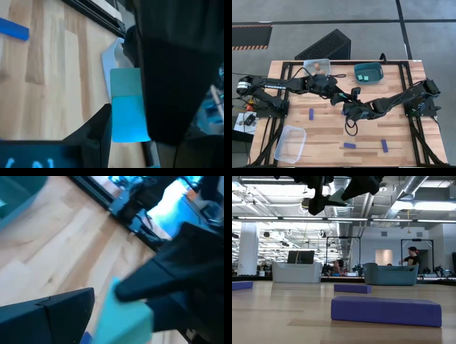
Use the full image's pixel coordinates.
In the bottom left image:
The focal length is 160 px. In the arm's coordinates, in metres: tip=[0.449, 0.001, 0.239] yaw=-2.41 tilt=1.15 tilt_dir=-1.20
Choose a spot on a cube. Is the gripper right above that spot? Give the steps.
Cube: pixel (117, 320)
Spot straight below the gripper: (144, 295)
Error right in the image ≈ -0.019 m
Error up in the image ≈ -0.021 m
Image right, in the arm's axes = (cos(yaw), sin(yaw)) = (cos(-2.41), sin(-2.41)) = (-0.744, -0.668)
Image up, in the arm's axes = (-sin(yaw), cos(yaw)) = (0.668, -0.744)
Move = error right · image right + error up · image up = -0.019 · (-0.744, -0.668) + (-0.021) · (0.668, -0.744) = (0.000, 0.028) m
Goal = tip + move = (0.449, 0.001) + (0.000, 0.028) = (0.449, 0.029) m
Length of the move = √(0.000² + 0.028²) = 0.028 m
Lined up (within 0.02 m)? 0.028 ≥ 0.02, so no
